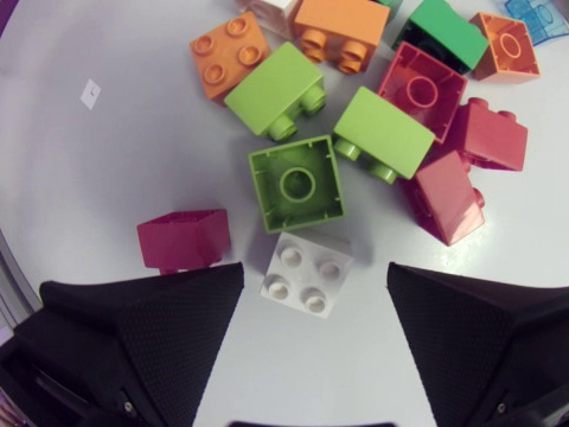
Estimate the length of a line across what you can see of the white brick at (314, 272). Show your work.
Physical size ≈ 3.1 cm
Endpoints: (272, 257), (343, 283)
Size in pixels = sqrt((343 - 272)^2 + (283 - 257)^2) = 76 px
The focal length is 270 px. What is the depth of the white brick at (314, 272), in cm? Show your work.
Depth = focal length * physical size / size in pixels = 270 * 3.1 / 76 = 11.0 cm
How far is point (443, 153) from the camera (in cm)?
9.0
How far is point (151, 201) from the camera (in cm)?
12.4
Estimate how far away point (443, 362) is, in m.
0.066
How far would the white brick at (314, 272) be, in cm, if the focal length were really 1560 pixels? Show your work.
Depth = focal length * physical size / size in pixels = 1560 * 3.1 / 76 = 63.6 cm
